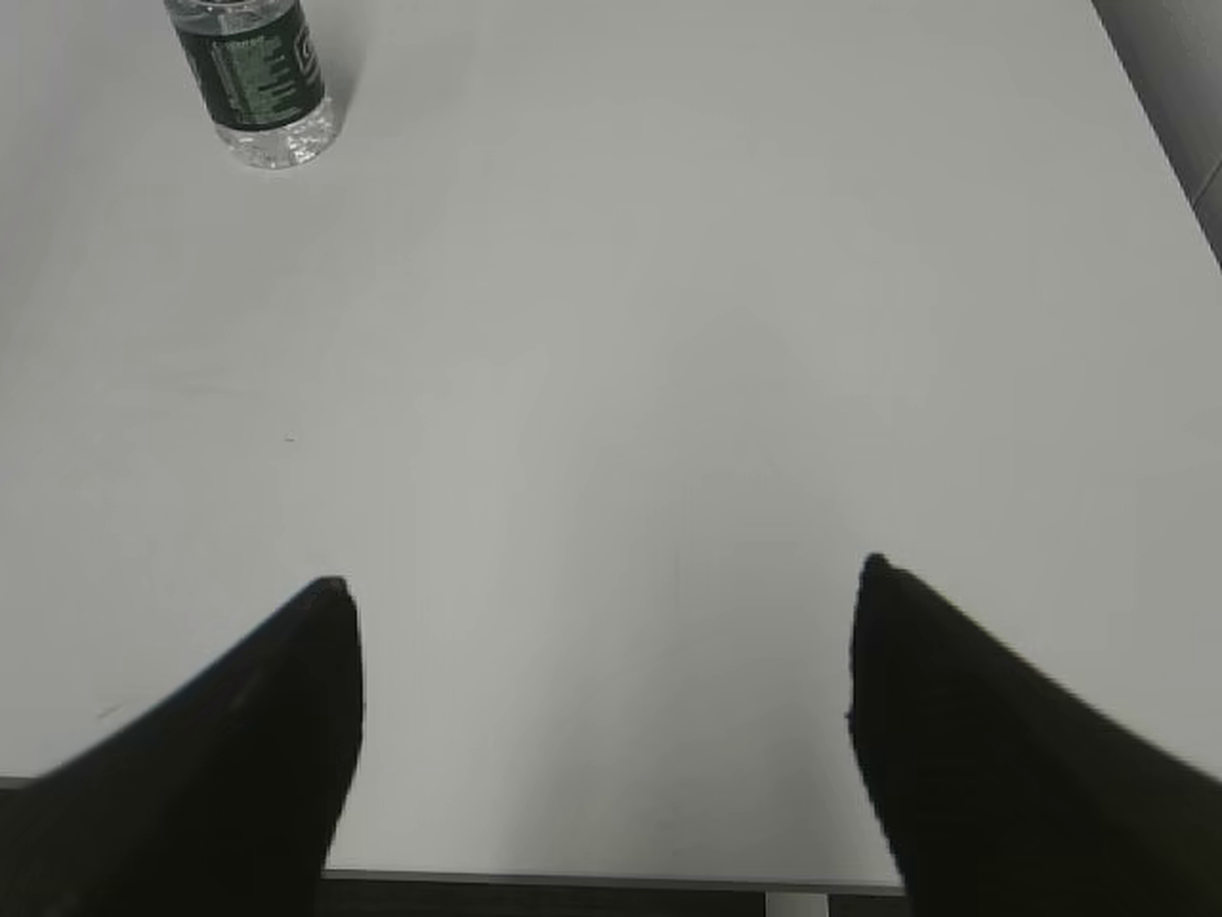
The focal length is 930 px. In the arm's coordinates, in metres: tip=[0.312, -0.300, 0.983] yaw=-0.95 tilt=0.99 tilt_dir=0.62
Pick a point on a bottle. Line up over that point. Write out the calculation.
Bottle: at (258, 79)
Going straight down, the gripper lands at: (597, 867)
Error right in the picture ≈ -0.157 m
Error up in the picture ≈ 0.337 m
Picture right, in the arm's axes = (cos(yaw), sin(yaw)) = (cos(-0.95), sin(-0.95)) = (0.582, -0.813)
Picture up, in the arm's axes = (-sin(yaw), cos(yaw)) = (0.813, 0.582)
Move = error right × picture right + error up × picture up = -0.157 × (0.582, -0.813) + 0.337 × (0.813, 0.582) = (0.183, 0.324) m
Target = tip + move = (0.312, -0.300) + (0.183, 0.324) = (0.495, 0.024) m
Length of the move = √(0.183² + 0.324²) = 0.372 m
Lined up before moving (within 0.02 m)? 0.372 ≥ 0.02, so no
